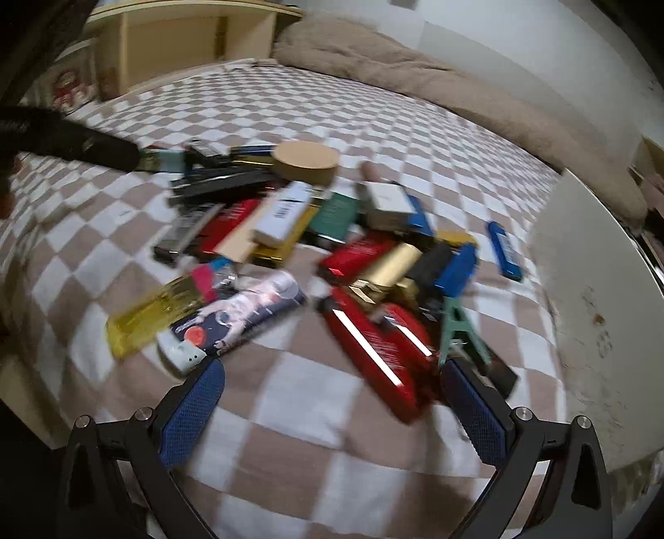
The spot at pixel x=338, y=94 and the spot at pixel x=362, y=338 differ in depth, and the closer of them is the spot at pixel x=362, y=338.
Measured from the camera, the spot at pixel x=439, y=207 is 248mm away.
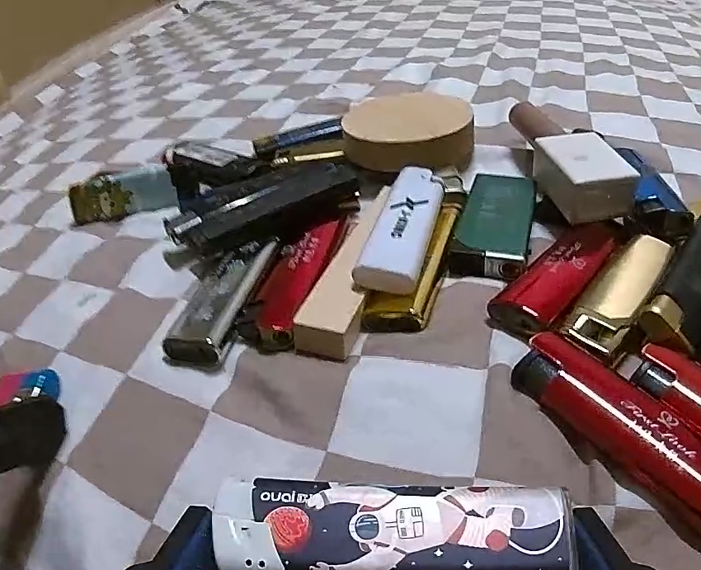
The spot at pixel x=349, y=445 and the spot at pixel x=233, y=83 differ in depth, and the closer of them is the spot at pixel x=349, y=445.
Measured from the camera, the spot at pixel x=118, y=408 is 152mm away.
